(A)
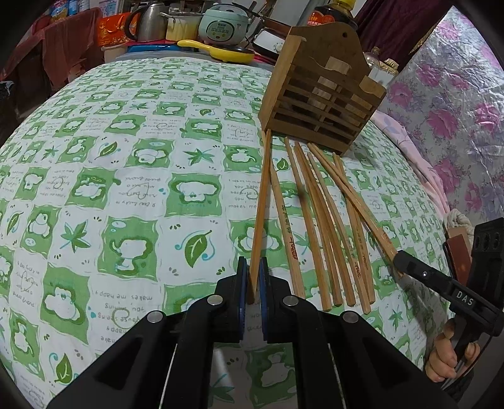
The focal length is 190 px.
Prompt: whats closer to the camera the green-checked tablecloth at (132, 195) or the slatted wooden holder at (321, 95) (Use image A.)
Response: The green-checked tablecloth.

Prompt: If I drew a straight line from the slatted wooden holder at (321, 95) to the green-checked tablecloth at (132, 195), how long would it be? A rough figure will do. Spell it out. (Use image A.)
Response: Two hundred thirty-two millimetres.

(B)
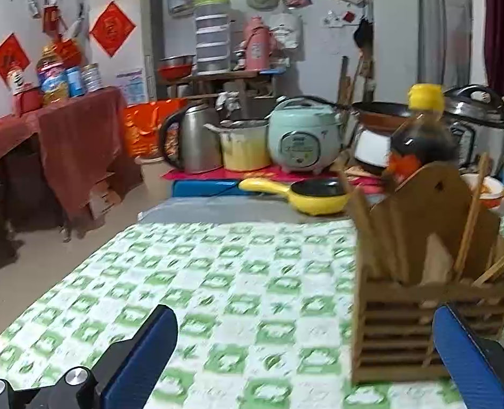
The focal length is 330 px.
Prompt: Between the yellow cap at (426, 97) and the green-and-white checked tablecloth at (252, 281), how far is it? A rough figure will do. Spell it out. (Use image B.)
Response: Three hundred twenty-four millimetres.

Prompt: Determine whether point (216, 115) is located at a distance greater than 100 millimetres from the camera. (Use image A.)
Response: Yes.

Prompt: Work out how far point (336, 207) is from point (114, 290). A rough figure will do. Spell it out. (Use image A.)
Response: Two hundred sixteen millimetres.

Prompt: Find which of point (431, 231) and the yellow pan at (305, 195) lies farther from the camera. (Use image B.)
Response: The yellow pan at (305, 195).

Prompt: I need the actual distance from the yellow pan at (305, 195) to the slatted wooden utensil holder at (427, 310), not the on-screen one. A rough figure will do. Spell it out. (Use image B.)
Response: Four hundred seventy-three millimetres.

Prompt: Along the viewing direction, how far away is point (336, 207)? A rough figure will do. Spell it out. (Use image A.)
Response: Two hundred one millimetres.

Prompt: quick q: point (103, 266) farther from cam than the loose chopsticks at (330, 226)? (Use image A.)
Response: No.

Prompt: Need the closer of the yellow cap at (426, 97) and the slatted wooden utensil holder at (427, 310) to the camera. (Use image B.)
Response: The slatted wooden utensil holder.

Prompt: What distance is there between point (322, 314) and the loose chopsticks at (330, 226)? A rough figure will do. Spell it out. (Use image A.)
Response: One hundred thirteen millimetres.

